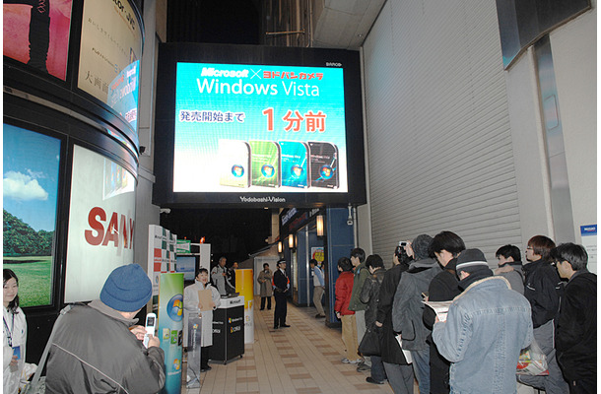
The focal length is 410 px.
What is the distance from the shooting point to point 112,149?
4781 millimetres

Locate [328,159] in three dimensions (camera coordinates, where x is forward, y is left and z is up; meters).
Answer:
(7.86, -0.54, 0.73)

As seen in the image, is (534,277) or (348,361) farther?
(348,361)

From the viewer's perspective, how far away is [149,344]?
72.3 inches

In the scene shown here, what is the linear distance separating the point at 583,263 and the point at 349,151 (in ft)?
18.5

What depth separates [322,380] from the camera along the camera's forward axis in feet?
16.9

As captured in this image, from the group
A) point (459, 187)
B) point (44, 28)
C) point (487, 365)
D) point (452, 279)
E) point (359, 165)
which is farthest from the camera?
point (359, 165)

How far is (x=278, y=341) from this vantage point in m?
8.02

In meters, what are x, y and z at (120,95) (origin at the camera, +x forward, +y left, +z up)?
(5.19, 2.27, 1.29)

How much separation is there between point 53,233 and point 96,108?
145cm

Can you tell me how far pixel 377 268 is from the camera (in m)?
5.02

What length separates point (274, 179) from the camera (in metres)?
7.64

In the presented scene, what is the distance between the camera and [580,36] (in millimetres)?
3389

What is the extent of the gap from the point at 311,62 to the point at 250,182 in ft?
9.18

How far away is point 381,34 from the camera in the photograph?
26.5 feet

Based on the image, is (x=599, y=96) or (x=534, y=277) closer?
(x=599, y=96)

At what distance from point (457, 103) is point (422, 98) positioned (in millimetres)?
1066

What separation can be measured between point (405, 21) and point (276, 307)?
6.60 metres

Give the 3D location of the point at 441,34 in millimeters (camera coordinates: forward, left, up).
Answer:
(5699, -1962, 2249)

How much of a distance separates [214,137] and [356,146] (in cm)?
274

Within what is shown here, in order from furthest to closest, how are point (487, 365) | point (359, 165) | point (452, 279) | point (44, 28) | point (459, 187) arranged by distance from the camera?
point (359, 165)
point (459, 187)
point (44, 28)
point (452, 279)
point (487, 365)

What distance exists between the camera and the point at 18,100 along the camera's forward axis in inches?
135
